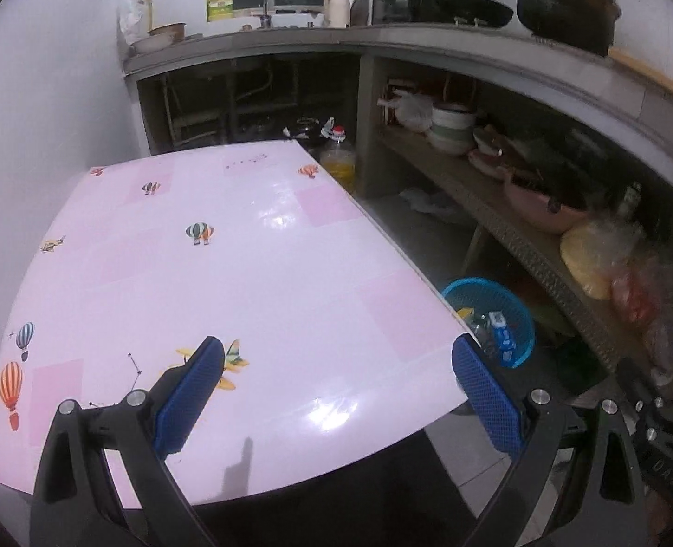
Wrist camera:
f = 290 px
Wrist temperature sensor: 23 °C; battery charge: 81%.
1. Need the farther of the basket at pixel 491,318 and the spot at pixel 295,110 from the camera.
the spot at pixel 295,110
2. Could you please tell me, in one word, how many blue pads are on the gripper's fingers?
Two
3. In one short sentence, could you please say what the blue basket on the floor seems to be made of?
It seems to be made of plastic.
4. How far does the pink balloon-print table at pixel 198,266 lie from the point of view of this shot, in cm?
30.1 cm
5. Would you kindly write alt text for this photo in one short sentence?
A robot gripper over a pale pink table printed with hot-air balloons, beside cluttered kitchen shelves.
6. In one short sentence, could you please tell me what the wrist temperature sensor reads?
The wrist temperature sensor reads 23 °C.
